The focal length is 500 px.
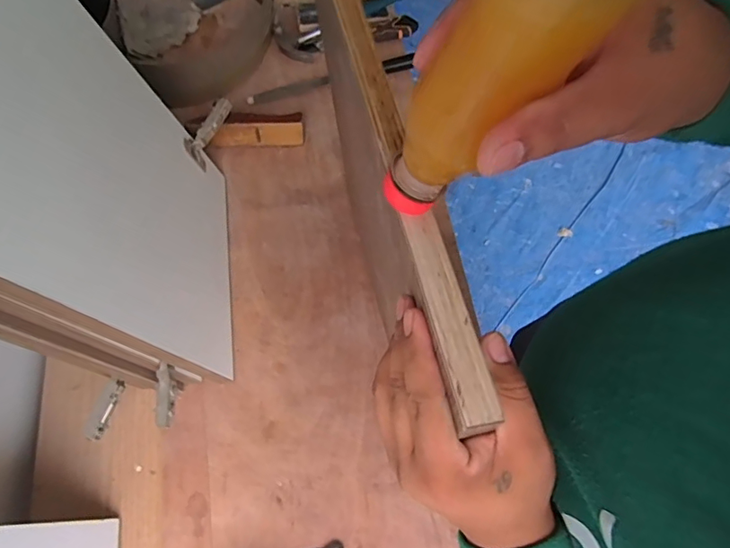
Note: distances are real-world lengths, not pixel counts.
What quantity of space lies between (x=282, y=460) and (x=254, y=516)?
72 mm

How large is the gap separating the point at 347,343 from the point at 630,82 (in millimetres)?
556

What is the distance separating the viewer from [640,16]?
0.653 ft

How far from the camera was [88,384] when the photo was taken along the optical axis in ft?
2.165

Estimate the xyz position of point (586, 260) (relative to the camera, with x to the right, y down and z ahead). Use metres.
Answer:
(0.659, -0.039, 1.545)

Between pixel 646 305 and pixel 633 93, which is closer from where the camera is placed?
pixel 633 93

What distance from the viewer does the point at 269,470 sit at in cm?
62.8

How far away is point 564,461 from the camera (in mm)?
294

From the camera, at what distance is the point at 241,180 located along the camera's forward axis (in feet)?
2.688

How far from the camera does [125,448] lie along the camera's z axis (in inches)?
24.95

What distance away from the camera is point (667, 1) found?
199 millimetres

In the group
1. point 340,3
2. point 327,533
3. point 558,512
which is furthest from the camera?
point 327,533

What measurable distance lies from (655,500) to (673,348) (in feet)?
0.238

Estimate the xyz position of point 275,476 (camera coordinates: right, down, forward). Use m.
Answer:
(-0.115, 0.258, 0.625)

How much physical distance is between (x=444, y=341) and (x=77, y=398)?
2.002 feet

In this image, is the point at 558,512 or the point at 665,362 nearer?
the point at 665,362

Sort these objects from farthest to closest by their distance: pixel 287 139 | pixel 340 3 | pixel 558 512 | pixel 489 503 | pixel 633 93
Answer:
pixel 287 139
pixel 340 3
pixel 558 512
pixel 489 503
pixel 633 93

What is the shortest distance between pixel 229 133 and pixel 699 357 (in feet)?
2.444

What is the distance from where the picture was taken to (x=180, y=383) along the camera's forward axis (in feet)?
2.173

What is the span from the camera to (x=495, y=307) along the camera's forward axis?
143.3cm

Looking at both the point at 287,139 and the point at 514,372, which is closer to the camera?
the point at 514,372

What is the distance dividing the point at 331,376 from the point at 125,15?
0.784 m

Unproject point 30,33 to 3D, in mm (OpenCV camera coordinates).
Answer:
(-328, -235, 482)
